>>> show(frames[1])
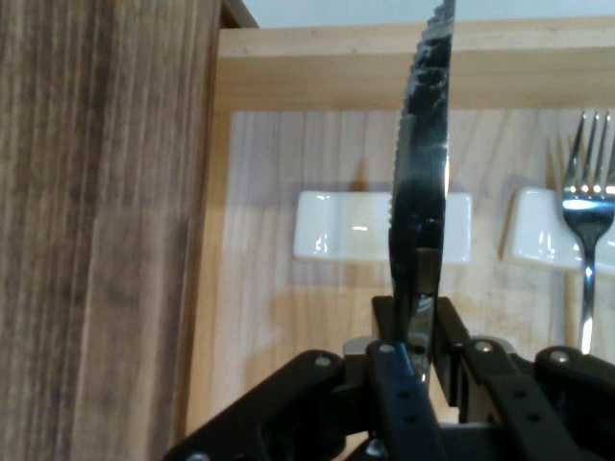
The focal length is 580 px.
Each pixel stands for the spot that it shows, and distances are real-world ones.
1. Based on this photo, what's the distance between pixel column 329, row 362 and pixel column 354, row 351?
~1.4 cm
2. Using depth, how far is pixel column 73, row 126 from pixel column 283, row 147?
~13.3 cm
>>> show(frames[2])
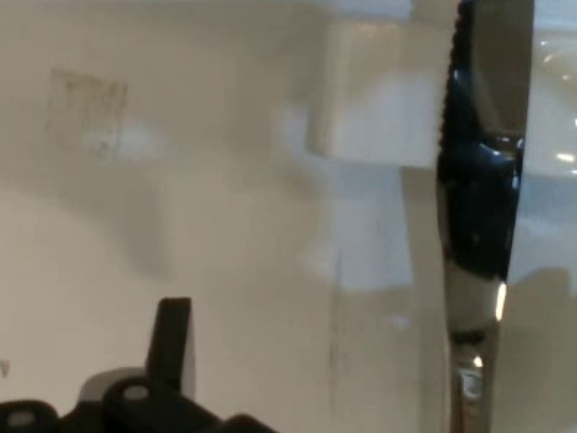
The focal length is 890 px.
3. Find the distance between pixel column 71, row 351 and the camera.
~22.5 cm
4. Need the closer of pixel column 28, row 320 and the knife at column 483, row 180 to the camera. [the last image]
the knife at column 483, row 180
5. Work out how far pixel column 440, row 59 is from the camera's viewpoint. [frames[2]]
~19.4 cm
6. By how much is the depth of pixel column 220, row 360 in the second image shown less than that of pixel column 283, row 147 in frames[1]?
15.4 cm
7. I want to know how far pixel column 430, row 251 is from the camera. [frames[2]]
~21.5 cm
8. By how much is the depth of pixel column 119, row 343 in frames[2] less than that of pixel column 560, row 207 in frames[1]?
9.9 cm
